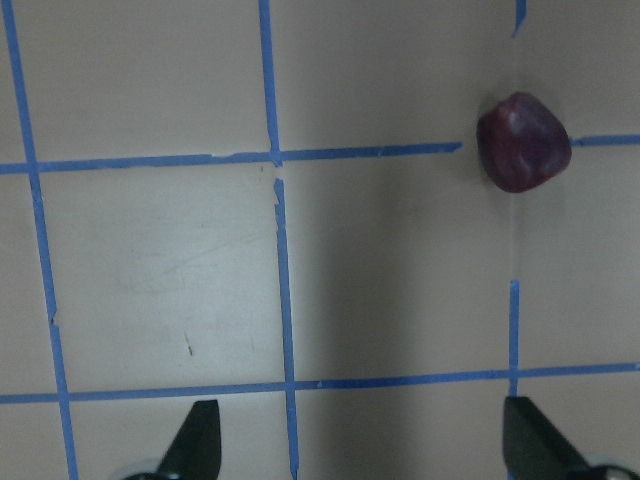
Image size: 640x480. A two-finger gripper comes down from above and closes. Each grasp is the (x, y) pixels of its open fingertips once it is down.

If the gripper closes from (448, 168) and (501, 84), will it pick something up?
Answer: No

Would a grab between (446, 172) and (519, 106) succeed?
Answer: No

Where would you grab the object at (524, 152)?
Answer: [[482, 179], [554, 112]]

